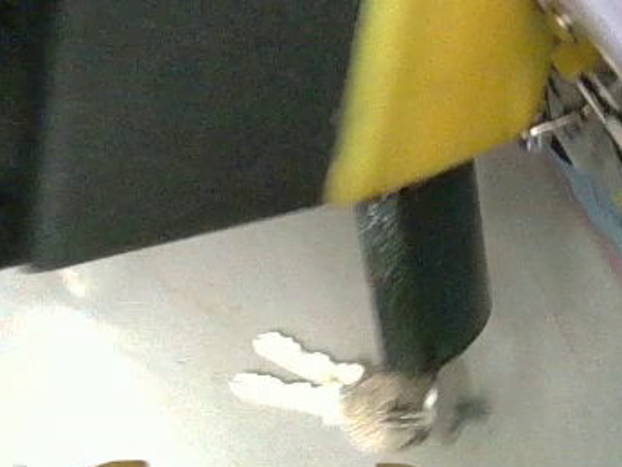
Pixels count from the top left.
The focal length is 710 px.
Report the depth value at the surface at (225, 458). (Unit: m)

0.151 metres

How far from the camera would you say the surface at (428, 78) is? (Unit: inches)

3.2 inches

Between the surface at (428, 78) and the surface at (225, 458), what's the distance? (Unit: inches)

4.0 inches

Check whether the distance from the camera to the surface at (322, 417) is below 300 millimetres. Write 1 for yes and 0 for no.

1

